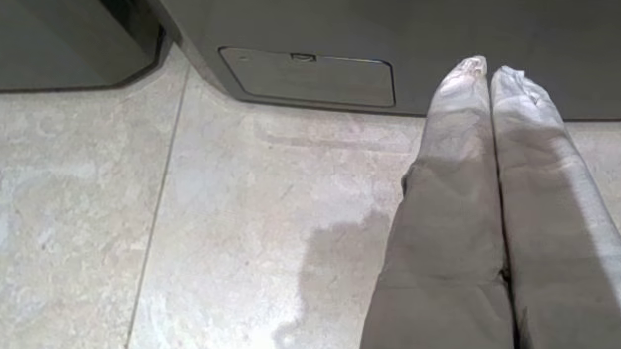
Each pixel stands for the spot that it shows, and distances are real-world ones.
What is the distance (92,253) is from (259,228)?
0.18 metres

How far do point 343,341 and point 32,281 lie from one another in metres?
0.34

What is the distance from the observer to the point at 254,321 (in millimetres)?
716

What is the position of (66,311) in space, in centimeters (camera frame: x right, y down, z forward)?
(-24.8, 14.1, 75.7)

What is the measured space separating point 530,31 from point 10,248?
0.60 metres

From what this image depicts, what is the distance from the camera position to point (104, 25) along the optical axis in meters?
0.70

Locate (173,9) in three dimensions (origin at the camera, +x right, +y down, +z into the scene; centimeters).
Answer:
(-11.4, -14.2, 58.3)

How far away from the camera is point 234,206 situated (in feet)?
2.48

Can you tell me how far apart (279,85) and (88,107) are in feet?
0.82

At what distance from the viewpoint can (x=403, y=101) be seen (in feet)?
2.28

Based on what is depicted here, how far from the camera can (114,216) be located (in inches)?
30.61

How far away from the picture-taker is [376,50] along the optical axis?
585 mm

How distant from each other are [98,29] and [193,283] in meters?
0.28

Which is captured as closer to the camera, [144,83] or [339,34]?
[339,34]

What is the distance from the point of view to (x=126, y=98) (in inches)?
32.05

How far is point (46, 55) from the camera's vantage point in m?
0.73

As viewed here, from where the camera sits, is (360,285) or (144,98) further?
(144,98)

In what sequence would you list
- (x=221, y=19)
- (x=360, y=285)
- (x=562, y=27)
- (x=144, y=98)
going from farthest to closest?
(x=144, y=98) > (x=360, y=285) > (x=221, y=19) > (x=562, y=27)

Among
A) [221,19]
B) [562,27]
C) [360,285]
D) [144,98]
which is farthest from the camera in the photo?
[144,98]

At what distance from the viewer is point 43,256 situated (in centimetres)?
77.9

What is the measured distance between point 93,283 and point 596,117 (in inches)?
22.55

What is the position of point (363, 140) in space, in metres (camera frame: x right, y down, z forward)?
(0.063, -0.040, 0.752)

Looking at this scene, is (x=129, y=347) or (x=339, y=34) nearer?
(x=339, y=34)
